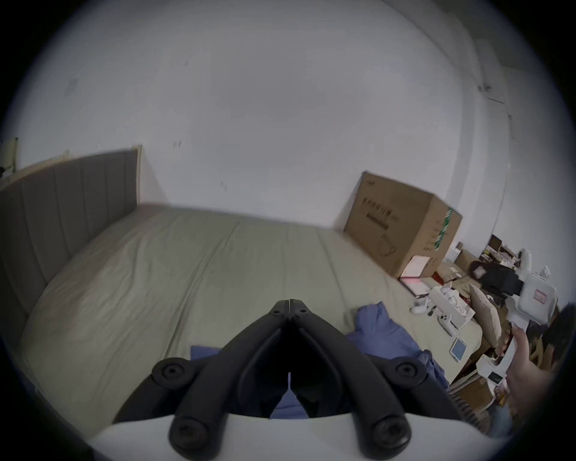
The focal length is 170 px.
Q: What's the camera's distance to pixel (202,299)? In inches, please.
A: 16 inches
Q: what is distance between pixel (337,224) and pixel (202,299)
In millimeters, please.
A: 1096 millimeters
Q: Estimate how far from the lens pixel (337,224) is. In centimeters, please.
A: 128 centimeters
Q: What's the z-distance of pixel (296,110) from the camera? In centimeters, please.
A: 86 centimeters
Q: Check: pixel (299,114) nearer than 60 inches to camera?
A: Yes
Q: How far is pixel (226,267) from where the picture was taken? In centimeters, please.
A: 56 centimeters
